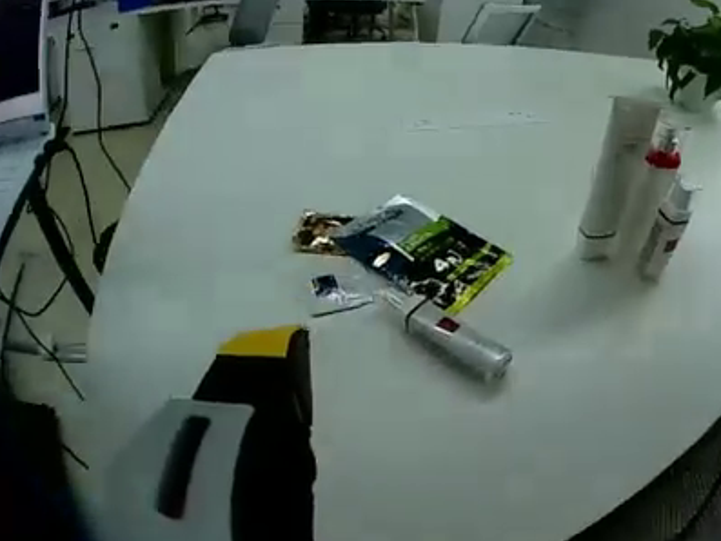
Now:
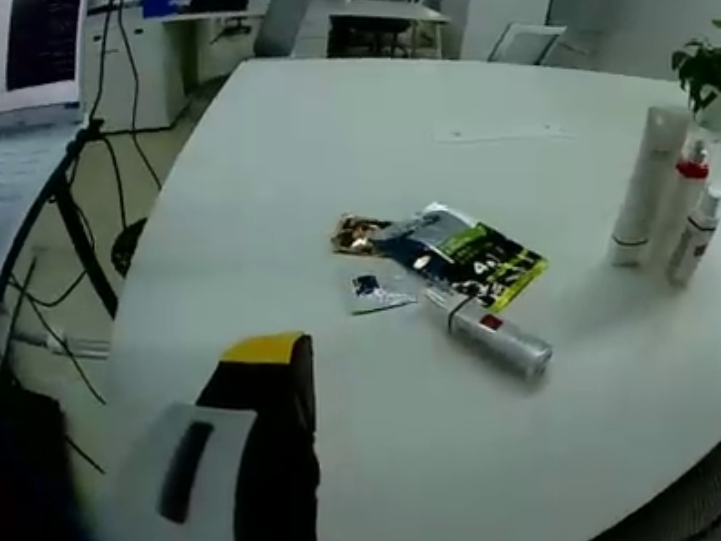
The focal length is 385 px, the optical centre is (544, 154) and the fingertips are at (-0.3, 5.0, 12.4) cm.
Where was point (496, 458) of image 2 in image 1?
[456, 464]
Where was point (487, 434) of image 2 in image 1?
[447, 440]
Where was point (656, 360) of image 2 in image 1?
[624, 359]
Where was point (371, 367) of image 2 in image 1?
[331, 371]
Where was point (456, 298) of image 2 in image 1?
[413, 300]
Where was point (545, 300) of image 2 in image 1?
[509, 297]
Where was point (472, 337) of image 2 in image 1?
[429, 341]
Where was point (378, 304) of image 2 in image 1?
[337, 305]
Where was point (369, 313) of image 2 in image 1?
[328, 314]
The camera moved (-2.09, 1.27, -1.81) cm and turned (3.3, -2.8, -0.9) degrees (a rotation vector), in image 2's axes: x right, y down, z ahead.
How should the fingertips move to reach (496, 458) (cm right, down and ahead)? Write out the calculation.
Same point in image 1: (456, 464)
Lens distortion: too large to triangulate
Depth by eye ≈ 20.0 cm
Right of the camera ≈ -3.3 cm
Down from the camera ≈ 20.7 cm
From the fingertips = (right, down, depth) − fingertips = (-3.3, 20.7, 20.0) − (-0.3, 5.0, 12.4) = (-3.0, 15.7, 7.6) cm
Between the fingers? no
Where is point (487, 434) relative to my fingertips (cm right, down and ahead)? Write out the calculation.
Same point in image 1: (447, 440)
Lens distortion: too large to triangulate
Depth by eye ≈ 21.6 cm
Right of the camera ≈ -4.0 cm
Down from the camera ≈ 19.7 cm
From the fingertips = (right, down, depth) − fingertips = (-4.0, 19.7, 21.6) − (-0.3, 5.0, 12.4) = (-3.7, 14.7, 9.2) cm
Between the fingers? no
